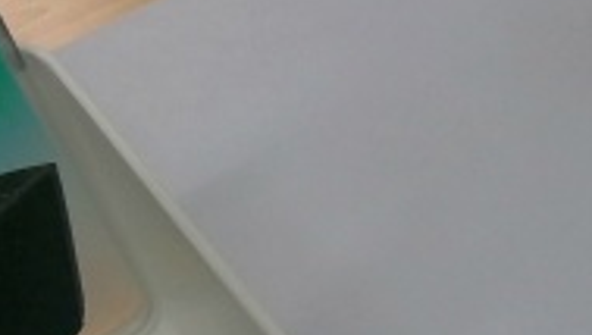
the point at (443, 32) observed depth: 344 mm
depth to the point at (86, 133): 203 mm
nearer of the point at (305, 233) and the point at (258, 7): The point at (305, 233)
